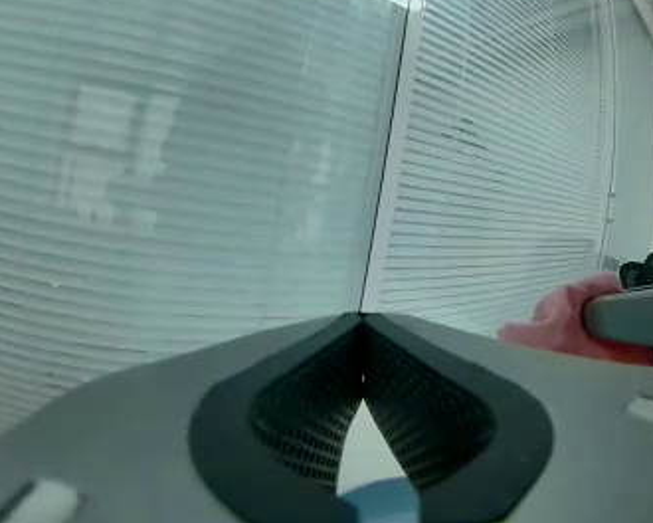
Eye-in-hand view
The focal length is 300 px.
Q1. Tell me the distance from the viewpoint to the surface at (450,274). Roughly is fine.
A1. I'd say 24 in.

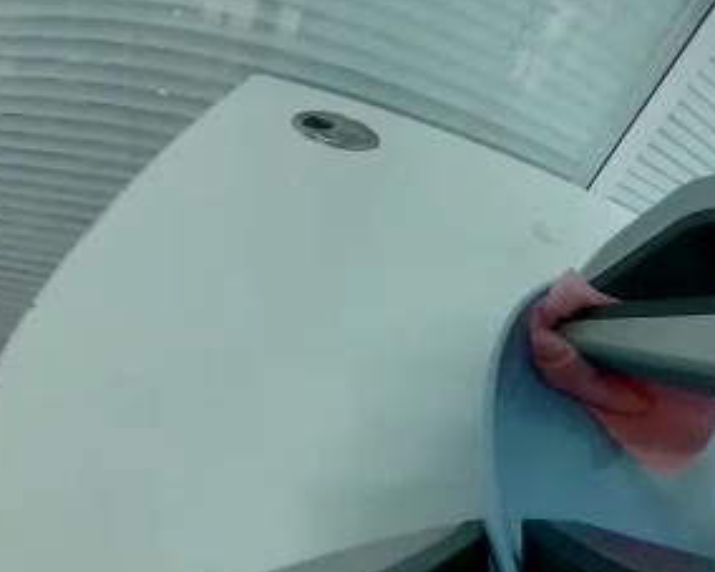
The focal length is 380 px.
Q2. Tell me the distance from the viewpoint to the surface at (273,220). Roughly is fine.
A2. I'd say 8 in.

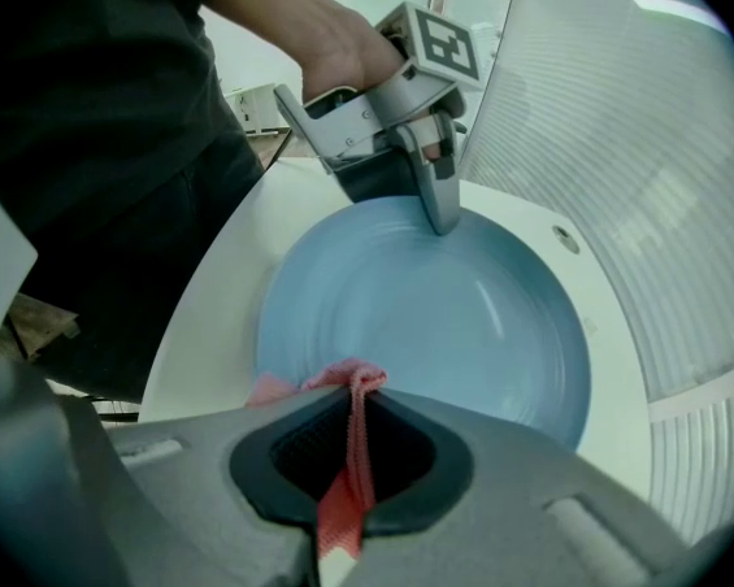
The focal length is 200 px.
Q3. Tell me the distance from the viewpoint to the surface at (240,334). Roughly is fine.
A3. I'd say 5 in.

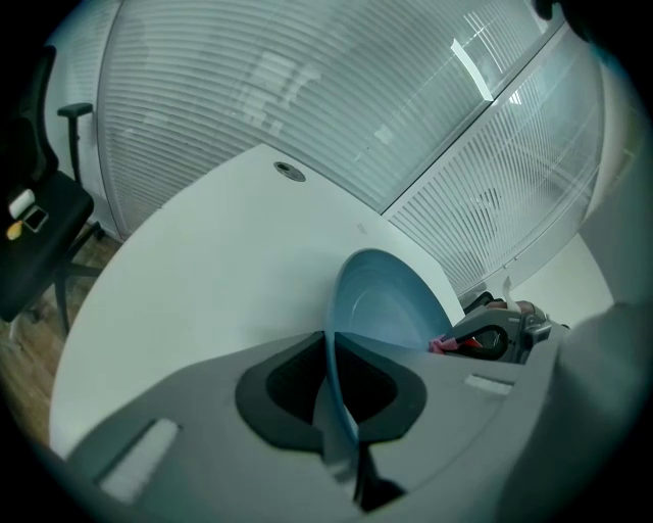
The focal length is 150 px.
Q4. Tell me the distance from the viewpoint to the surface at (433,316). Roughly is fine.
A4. I'd say 8 in.

